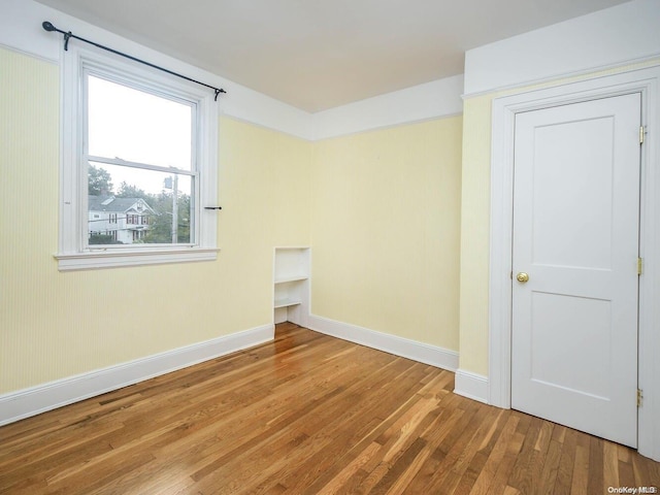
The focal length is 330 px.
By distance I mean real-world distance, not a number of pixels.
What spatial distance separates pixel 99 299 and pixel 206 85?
2.12 m

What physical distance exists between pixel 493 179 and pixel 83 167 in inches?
122

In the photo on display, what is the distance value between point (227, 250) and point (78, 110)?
64.4 inches

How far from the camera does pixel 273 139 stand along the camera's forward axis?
12.5 ft

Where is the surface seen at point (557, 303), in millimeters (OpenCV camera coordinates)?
(1594, 394, 2311)

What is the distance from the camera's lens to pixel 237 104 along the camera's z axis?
3426 mm

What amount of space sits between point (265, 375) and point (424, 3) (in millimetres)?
3088

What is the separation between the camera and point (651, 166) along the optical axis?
77.9 inches

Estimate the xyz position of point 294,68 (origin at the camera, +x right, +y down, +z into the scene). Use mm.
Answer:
(-331, -1664, 3066)

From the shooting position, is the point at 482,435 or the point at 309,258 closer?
the point at 482,435

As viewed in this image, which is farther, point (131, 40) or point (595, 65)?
point (131, 40)

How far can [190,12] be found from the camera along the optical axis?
2.30m

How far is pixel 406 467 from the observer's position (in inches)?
72.3

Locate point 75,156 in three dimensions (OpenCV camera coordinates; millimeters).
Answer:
(-1868, -671, 2422)

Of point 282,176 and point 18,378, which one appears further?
point 282,176

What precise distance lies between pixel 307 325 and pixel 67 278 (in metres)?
2.66

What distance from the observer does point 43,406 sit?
7.55 feet

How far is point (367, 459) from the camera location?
1.90m

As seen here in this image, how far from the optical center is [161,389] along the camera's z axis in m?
2.67

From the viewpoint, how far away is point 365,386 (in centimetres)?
278

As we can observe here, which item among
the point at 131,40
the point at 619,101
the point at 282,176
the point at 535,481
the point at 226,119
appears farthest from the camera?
the point at 282,176

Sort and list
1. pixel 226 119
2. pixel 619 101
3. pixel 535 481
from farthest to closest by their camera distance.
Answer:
1. pixel 226 119
2. pixel 619 101
3. pixel 535 481

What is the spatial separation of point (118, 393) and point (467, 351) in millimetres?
2804
